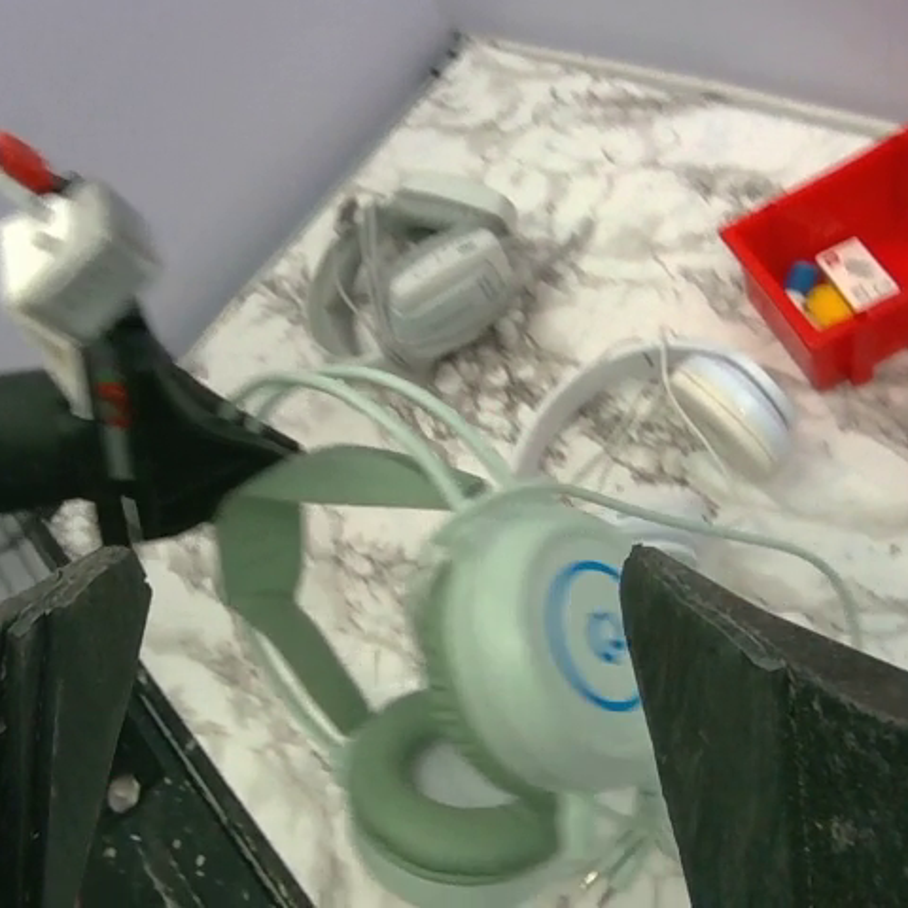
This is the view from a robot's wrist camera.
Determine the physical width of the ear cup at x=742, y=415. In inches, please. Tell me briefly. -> Maybe 2.0 in.
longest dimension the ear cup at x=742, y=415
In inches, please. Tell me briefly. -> Around 3.3 in long.
